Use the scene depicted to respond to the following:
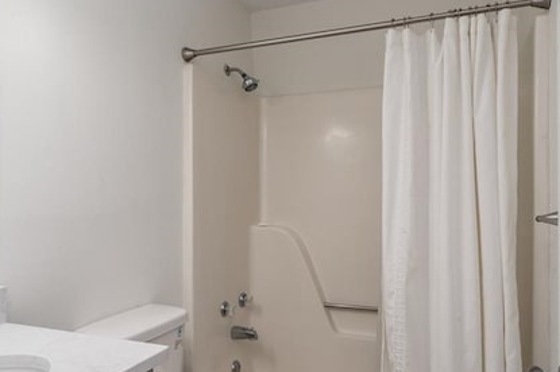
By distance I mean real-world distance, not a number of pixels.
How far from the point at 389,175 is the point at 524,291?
80cm

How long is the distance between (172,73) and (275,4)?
39.9 inches

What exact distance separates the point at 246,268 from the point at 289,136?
0.88 m

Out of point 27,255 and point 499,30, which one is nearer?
point 27,255

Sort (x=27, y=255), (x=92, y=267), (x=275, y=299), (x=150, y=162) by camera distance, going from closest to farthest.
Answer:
(x=27, y=255) → (x=92, y=267) → (x=150, y=162) → (x=275, y=299)

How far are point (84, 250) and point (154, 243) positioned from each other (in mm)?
362

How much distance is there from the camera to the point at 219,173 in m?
2.14

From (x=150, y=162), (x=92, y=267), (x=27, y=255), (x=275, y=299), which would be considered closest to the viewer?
(x=27, y=255)

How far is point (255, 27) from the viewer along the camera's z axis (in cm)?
261

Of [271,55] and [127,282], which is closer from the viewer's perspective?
[127,282]

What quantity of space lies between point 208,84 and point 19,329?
4.63ft

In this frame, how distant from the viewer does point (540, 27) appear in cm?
142

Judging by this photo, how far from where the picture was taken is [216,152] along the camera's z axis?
2.12 meters

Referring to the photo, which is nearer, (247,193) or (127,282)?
(127,282)

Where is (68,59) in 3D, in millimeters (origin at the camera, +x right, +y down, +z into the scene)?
(-694, -410, 1340)

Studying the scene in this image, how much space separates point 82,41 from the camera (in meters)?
1.40

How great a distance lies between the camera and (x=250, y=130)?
2492 mm

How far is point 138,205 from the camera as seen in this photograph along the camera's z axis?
1618mm

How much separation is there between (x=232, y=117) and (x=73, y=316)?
136 centimetres

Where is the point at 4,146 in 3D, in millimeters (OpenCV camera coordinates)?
(-774, -109, 1138)

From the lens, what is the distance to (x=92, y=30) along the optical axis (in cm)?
144

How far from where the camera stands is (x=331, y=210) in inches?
94.8

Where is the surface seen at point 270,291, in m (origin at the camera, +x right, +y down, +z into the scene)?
(-0.05, 0.63, 2.30)
